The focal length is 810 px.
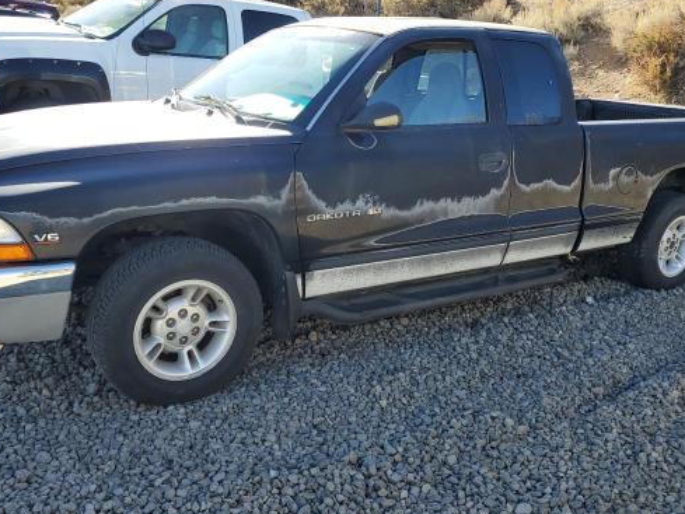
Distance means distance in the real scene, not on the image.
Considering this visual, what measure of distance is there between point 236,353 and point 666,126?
358 cm

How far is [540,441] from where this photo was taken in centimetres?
388

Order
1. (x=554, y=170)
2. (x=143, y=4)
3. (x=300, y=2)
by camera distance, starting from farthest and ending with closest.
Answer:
(x=300, y=2) > (x=143, y=4) > (x=554, y=170)

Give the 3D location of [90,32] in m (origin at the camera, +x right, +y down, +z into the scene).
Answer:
(-2.51, -2.24, 7.99)

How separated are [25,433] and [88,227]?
39.0 inches

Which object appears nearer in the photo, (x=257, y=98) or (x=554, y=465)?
(x=554, y=465)

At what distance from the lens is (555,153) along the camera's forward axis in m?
5.11

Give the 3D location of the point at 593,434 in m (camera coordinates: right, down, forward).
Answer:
(1.22, 0.87, 3.95)

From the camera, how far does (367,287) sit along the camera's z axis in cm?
459

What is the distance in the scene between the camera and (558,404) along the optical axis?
4.27 m

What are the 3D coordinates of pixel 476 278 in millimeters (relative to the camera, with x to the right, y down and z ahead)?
(849, 132, 5103)

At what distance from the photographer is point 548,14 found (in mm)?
17292

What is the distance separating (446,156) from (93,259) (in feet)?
6.63

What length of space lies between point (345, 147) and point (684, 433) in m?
2.23

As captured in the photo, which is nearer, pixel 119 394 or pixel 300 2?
pixel 119 394

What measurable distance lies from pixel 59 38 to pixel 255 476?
219 inches

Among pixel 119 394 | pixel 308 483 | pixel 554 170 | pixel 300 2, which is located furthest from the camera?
pixel 300 2

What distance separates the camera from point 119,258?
12.7 ft

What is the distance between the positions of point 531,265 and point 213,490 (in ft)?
9.59

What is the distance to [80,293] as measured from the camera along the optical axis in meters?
4.92

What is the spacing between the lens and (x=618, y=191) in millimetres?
5532

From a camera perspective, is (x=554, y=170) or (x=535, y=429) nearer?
(x=535, y=429)

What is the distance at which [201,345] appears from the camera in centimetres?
410
